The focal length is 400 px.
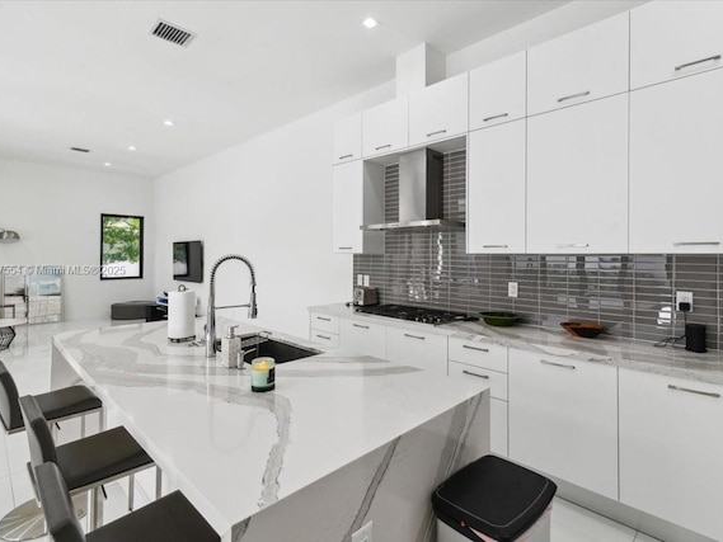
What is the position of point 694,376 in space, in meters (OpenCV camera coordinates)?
(1.53, 0.48, 1.79)

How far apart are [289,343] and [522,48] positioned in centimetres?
273

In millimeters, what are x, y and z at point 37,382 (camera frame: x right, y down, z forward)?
(-3588, 1239, 4500)

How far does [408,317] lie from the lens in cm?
318

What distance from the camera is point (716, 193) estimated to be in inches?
74.5

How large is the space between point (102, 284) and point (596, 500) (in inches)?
373

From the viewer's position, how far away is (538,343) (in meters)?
2.36

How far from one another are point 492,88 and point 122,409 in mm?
2792

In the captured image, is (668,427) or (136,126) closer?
(668,427)

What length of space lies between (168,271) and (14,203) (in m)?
2.86

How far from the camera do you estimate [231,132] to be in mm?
5689

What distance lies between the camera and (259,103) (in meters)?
4.58

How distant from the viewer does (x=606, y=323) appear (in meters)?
2.56

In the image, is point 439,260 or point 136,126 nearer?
point 439,260

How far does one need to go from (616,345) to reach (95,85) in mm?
5219

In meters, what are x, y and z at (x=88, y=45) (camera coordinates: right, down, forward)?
(-2.28, -1.89, 3.39)

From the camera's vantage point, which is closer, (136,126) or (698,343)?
(698,343)

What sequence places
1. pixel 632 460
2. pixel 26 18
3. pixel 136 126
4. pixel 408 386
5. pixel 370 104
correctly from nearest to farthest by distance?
pixel 408 386 < pixel 632 460 < pixel 26 18 < pixel 370 104 < pixel 136 126

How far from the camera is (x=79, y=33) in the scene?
3.23 meters

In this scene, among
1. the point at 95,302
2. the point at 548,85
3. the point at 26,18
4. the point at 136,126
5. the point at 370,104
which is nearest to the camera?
the point at 548,85

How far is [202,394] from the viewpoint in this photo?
153cm

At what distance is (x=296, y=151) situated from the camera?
5.08 metres

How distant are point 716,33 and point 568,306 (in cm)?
165
